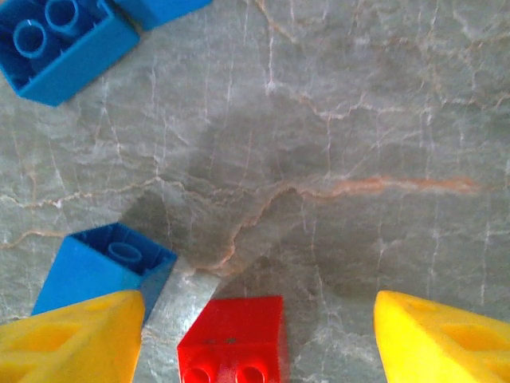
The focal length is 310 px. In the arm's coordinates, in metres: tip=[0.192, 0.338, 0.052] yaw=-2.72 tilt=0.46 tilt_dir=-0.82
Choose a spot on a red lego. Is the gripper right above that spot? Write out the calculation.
Red lego: pixel (233, 339)
Where the gripper would land: (273, 271)
Offset right in the picture: about -0.009 m
Offset up in the picture: about -0.012 m
Picture right, in the arm's axes = (cos(yaw), sin(yaw)) = (cos(-2.72), sin(-2.72)) = (-0.912, -0.409)
Picture up, in the arm's axes = (-sin(yaw), cos(yaw)) = (0.409, -0.912)
Move = offset right * picture right + offset up * picture up = -0.009 * (-0.912, -0.409) + (-0.012) * (0.409, -0.912) = (0.003, 0.015) m
New position = tip + move = (0.192, 0.338) + (0.003, 0.015) = (0.195, 0.353) m
Distance to move = sqrt(0.003^2 + 0.015^2) = 0.015 m
Lined up (within 0.02 m)? 0.015 < 0.02, so yes
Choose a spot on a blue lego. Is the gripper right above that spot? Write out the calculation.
Blue lego: pixel (104, 267)
Where the gripper would land: (273, 271)
Offset right in the picture: about -0.054 m
Offset up in the picture: about 0.008 m
Picture right, in the arm's axes = (cos(yaw), sin(yaw)) = (cos(-2.72), sin(-2.72)) = (-0.912, -0.409)
Picture up, in the arm's axes = (-sin(yaw), cos(yaw)) = (0.409, -0.912)
Move = offset right * picture right + offset up * picture up = -0.054 * (-0.912, -0.409) + 0.008 * (0.409, -0.912) = (0.053, 0.015) m
New position = tip + move = (0.192, 0.338) + (0.053, 0.015) = (0.245, 0.353) m
Distance to move = sqrt(0.053^2 + 0.015^2) = 0.055 m
Lined up (within 0.02 m)? 0.055 >= 0.02, so no
